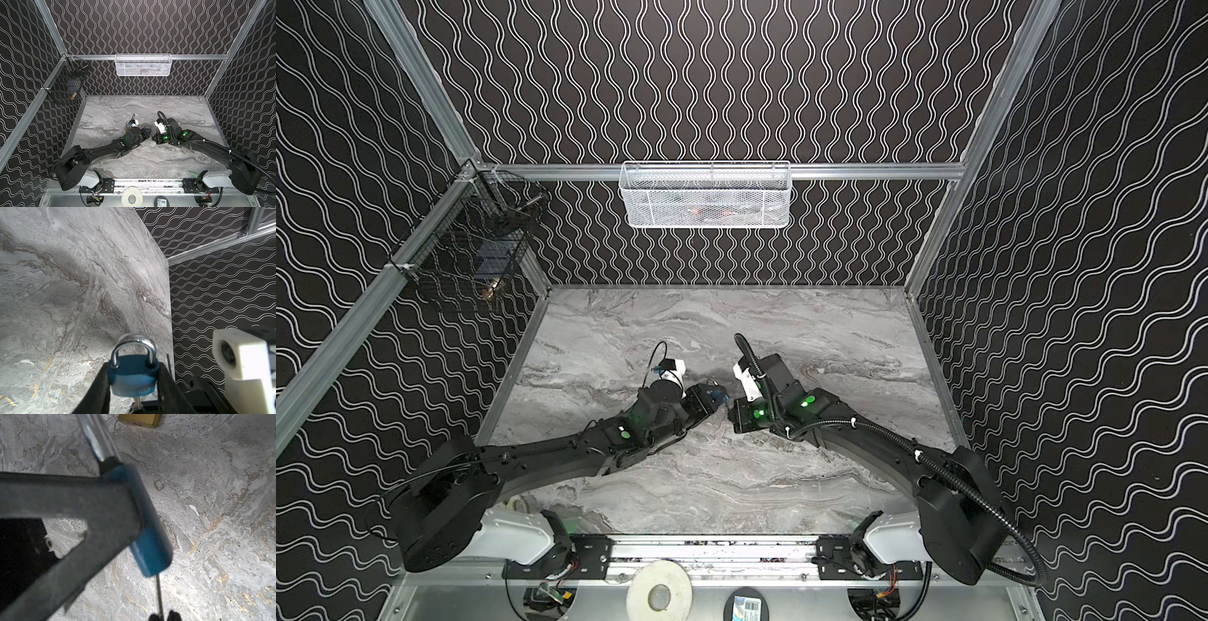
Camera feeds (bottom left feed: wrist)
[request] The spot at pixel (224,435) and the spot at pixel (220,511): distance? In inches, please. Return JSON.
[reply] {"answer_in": 2.8}
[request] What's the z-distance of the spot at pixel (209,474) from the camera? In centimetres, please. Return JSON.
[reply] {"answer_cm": 20.6}
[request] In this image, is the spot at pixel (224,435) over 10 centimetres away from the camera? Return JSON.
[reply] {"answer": true}
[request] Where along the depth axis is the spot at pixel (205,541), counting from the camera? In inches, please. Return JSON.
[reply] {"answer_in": 8.1}
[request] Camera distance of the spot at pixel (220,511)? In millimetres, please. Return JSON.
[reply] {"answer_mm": 199}
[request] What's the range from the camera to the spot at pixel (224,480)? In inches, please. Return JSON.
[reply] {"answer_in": 7.7}
